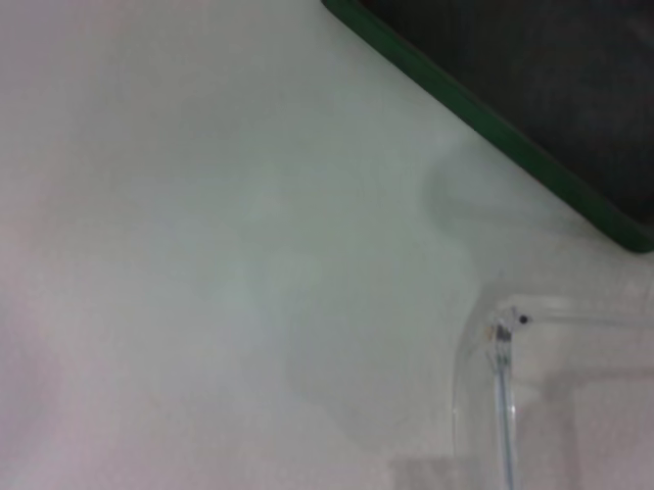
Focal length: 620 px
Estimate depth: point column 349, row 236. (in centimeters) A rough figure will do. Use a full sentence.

Point column 349, row 236 appears at a camera distance of 22 cm.

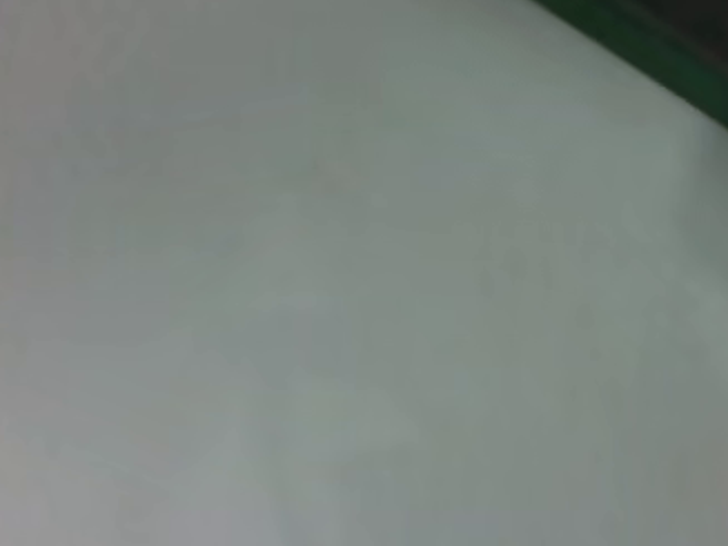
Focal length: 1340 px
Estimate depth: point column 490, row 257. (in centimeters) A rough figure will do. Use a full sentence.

Point column 490, row 257 appears at a camera distance of 22 cm.

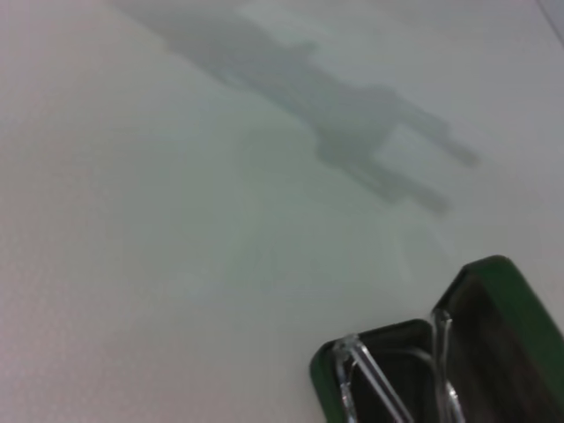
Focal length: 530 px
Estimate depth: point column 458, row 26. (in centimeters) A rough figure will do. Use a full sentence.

Point column 458, row 26 appears at a camera distance of 49 cm.

